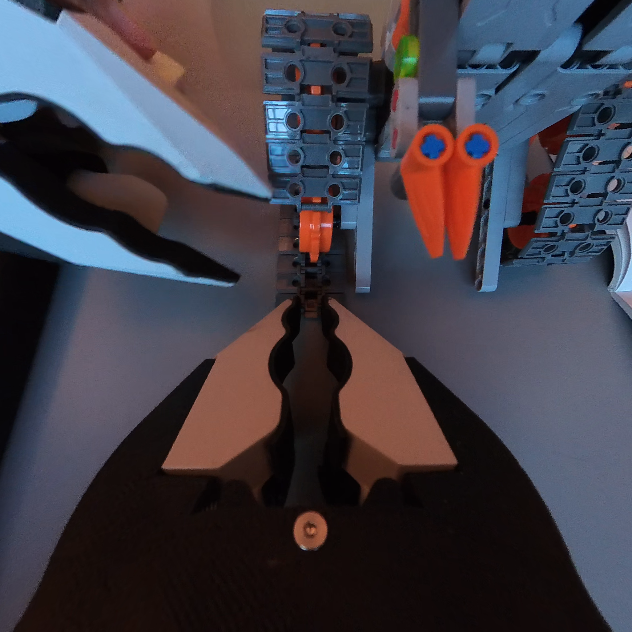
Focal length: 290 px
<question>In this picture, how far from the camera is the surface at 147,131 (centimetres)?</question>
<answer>8.9 cm</answer>
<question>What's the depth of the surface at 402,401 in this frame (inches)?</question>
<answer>3.1 in</answer>
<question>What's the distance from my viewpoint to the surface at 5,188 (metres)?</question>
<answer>0.101 m</answer>
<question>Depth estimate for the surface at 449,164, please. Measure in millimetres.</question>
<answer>64 mm</answer>
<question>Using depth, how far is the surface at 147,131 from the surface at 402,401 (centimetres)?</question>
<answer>10.8 cm</answer>
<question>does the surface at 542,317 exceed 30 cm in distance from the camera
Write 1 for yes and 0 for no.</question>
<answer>0</answer>
